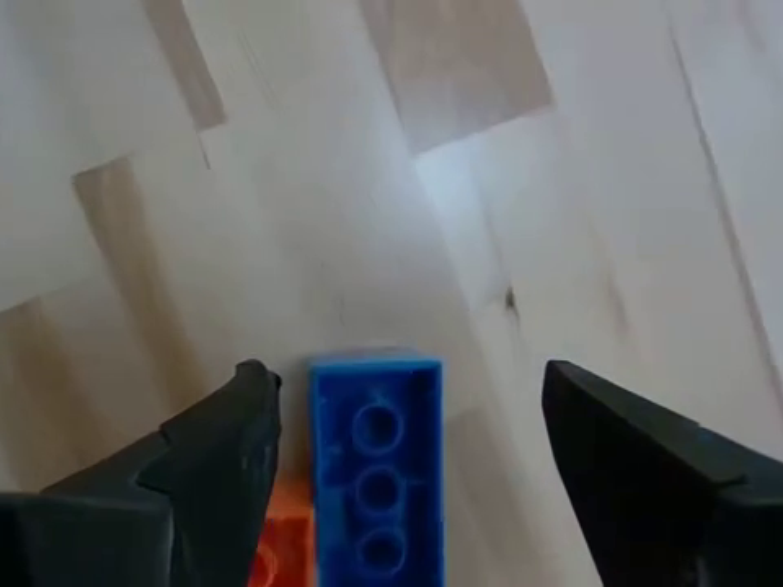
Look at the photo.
In the tool frame, the up-or-down offset from the tool line to the blue block at (x=377, y=465) is 3 centimeters down.
Measured along the approach axis, the fingertips are short of the blue block at (x=377, y=465) by 1 centimeter.
The move that takes the tool tip to the orange-red block at (x=279, y=547), in its own frame, is 3 centimeters to the left, 4 centimeters down and 0 centimeters forward.
